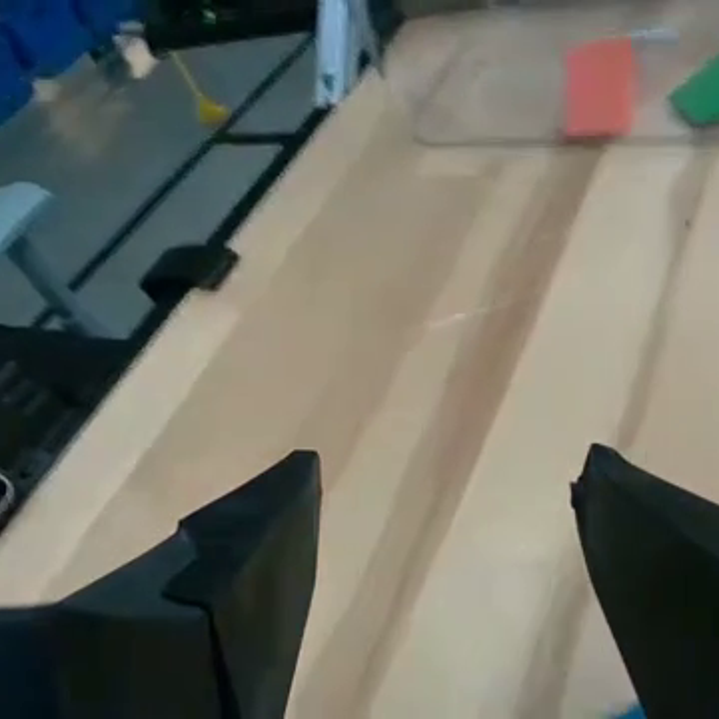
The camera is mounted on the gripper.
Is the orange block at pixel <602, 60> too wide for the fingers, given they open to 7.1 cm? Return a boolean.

False

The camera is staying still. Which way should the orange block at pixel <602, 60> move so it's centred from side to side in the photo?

Left.

